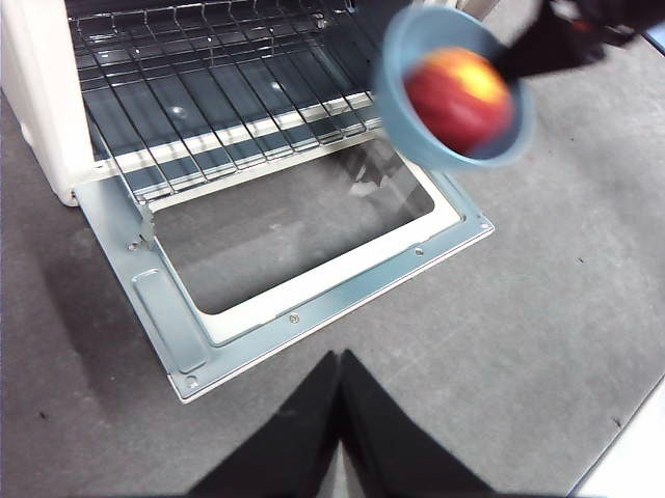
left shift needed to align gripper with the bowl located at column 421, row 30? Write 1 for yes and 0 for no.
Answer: 0
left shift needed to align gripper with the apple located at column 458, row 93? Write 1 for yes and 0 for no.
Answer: 0
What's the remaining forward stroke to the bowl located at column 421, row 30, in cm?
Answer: 27.0cm
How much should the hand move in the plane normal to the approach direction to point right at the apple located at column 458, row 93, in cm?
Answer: right: 8.1cm and up: 5.8cm
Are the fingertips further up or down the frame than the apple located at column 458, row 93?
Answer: down
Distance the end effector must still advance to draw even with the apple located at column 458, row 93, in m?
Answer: 0.239m
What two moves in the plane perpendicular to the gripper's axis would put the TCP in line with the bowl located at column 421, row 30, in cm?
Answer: right: 5.7cm and up: 10.0cm
